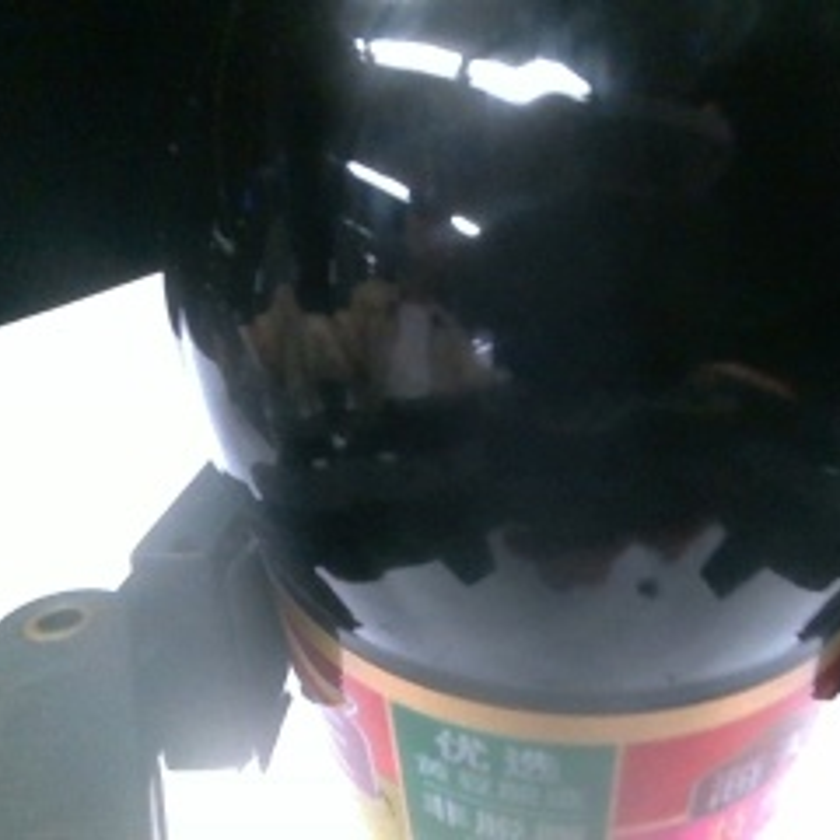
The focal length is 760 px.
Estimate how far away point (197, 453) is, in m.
0.304
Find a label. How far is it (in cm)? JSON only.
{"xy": [467, 768], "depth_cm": 7.1}
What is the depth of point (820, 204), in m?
0.048
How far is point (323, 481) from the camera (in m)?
0.059
